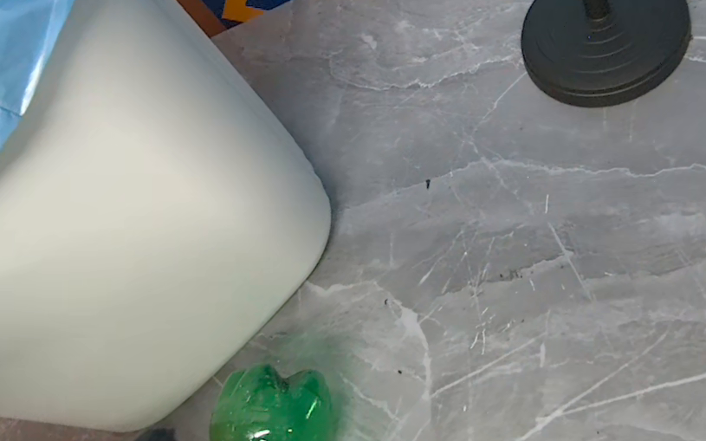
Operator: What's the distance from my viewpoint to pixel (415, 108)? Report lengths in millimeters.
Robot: The camera is 426 millimeters from pixel (415, 108).
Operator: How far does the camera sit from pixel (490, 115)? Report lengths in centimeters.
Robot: 39.0 centimeters.
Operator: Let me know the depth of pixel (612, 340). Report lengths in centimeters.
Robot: That's 29.5 centimeters.
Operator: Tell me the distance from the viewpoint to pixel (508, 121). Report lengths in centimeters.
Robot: Pixel (508, 121) sits about 38.0 centimeters away.
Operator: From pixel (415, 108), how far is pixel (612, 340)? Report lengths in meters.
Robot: Roughly 0.209 meters.
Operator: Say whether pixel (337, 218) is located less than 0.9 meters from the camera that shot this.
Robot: yes
